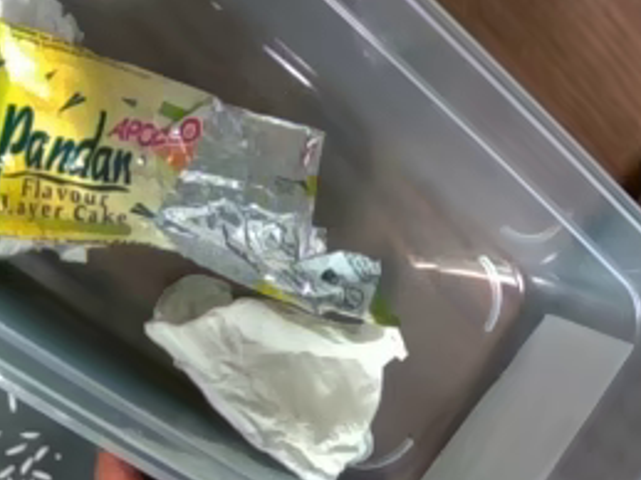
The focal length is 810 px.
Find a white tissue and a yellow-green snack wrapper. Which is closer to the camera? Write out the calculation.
White tissue: pixel (280, 364), depth ≈ 26.2 cm
Yellow-green snack wrapper: pixel (70, 132), depth ≈ 22.3 cm
Depths: 22.3 < 26.2
Answer: yellow-green snack wrapper
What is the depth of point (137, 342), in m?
0.28
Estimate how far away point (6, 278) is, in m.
0.26
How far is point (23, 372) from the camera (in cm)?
19.4
